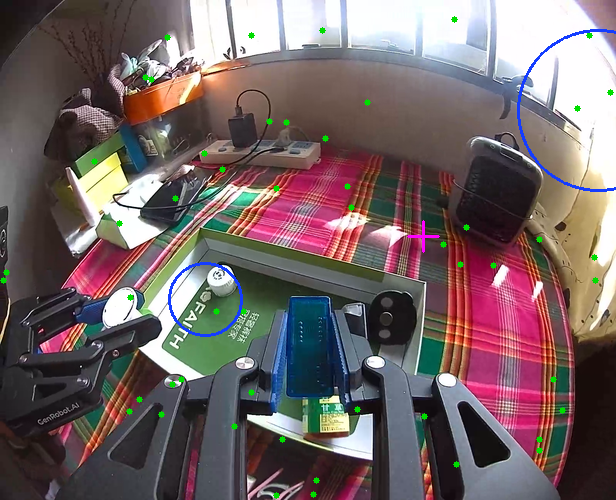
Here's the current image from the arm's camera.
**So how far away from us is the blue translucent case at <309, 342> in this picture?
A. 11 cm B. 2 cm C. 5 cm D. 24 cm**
A. 11 cm

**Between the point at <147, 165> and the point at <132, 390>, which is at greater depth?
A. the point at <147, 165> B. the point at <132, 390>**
A. the point at <147, 165>

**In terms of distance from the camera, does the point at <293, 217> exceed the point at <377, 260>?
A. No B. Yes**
B. Yes

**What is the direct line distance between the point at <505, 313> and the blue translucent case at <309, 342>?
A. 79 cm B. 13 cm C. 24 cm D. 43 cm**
C. 24 cm

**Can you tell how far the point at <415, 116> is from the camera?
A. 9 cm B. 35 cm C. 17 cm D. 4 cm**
B. 35 cm

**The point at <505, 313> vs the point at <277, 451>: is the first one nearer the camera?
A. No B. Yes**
A. No

